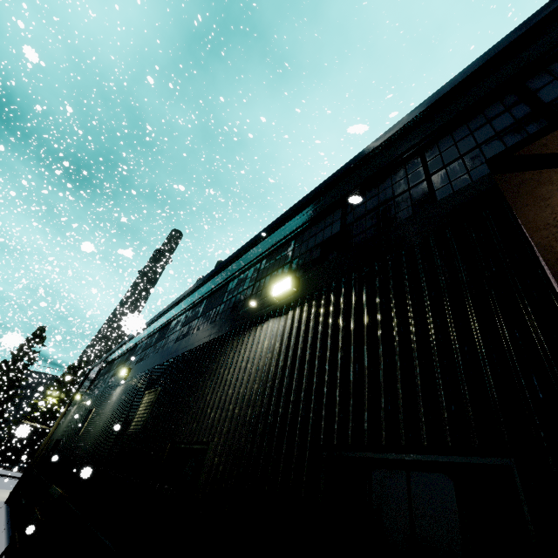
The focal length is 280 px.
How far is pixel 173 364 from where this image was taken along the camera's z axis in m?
7.09

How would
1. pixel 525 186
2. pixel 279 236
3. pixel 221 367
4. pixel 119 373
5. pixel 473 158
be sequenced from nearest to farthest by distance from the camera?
pixel 525 186 → pixel 473 158 → pixel 221 367 → pixel 279 236 → pixel 119 373

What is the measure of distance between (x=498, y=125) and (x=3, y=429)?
6716 cm

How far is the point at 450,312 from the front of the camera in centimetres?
234

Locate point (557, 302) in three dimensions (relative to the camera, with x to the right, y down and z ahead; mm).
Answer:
(1822, 157, 1825)

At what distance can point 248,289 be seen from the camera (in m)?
6.41

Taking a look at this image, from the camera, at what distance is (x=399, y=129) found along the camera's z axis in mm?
4512

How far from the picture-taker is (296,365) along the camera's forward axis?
3445 millimetres

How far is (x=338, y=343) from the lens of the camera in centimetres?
312

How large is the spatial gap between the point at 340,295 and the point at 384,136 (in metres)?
3.03

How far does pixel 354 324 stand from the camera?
309 cm

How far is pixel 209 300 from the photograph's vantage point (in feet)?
26.9

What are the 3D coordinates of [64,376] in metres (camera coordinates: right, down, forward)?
(-36.28, 16.41, 47.09)

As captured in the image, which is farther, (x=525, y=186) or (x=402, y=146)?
(x=402, y=146)

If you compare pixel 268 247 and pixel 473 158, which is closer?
pixel 473 158

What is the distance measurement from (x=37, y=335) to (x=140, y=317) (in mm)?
63910

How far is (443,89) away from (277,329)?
4290 mm

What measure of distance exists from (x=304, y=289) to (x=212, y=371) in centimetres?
241

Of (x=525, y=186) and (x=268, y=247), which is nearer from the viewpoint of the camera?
(x=525, y=186)

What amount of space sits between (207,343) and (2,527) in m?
13.8

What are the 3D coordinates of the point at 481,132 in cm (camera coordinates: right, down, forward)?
(249, -181, 343)

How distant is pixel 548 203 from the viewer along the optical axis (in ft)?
7.65

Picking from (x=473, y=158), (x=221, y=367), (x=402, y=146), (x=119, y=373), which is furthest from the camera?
(x=119, y=373)
